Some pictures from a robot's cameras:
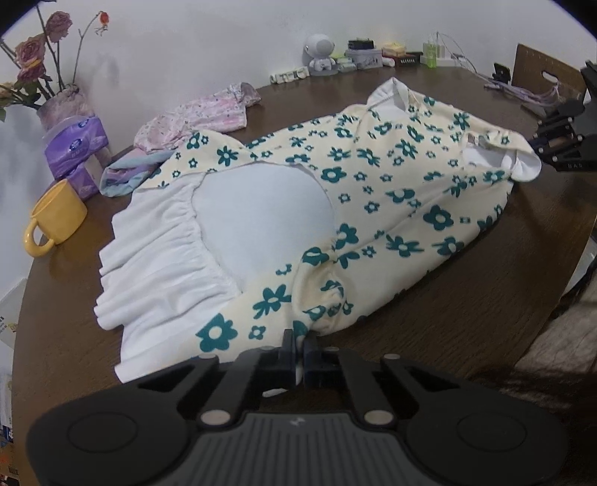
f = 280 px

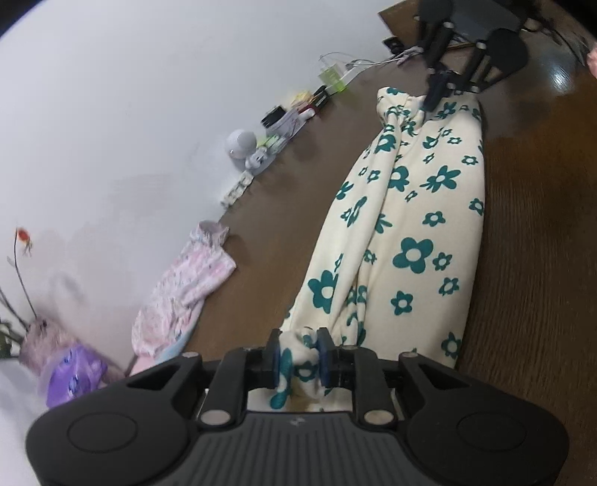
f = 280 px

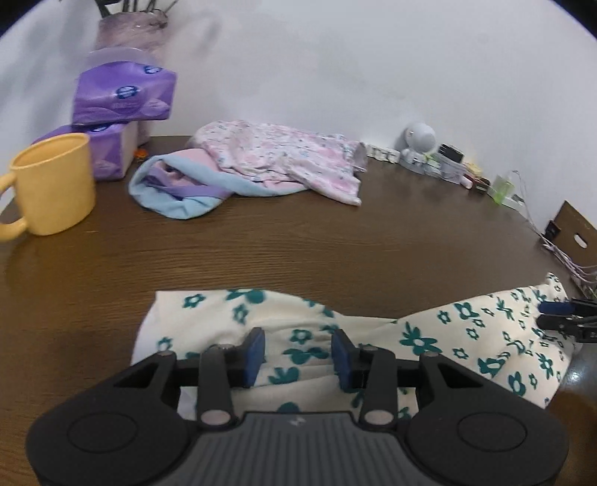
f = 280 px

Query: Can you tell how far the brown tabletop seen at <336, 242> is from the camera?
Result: about 28.4 cm
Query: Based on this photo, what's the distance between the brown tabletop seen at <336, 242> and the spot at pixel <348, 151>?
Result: about 22.4 cm
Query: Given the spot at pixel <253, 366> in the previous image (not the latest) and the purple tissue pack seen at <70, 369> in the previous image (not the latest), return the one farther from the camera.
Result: the purple tissue pack seen at <70, 369> in the previous image (not the latest)
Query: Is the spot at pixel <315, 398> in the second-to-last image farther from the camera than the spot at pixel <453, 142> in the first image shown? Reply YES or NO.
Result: NO
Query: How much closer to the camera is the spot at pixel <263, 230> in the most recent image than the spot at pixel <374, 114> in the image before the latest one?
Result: 14.7 cm
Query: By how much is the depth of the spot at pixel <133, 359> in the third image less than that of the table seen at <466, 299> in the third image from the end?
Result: 5.5 cm
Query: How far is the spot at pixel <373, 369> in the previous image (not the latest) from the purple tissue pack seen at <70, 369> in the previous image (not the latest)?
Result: about 46.8 cm
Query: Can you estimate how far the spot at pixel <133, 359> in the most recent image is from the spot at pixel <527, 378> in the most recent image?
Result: about 29.8 cm
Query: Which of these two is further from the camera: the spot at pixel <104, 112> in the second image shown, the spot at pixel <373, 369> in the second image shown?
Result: the spot at pixel <104, 112> in the second image shown
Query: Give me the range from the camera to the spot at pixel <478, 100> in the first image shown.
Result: about 44.6 cm
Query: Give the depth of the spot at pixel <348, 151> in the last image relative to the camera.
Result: about 42.5 cm
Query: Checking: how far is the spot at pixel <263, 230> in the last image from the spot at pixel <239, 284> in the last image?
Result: about 8.0 cm
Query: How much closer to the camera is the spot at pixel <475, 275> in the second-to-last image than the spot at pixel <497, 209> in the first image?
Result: 8.0 cm
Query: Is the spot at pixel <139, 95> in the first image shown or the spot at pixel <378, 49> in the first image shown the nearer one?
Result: the spot at pixel <139, 95> in the first image shown
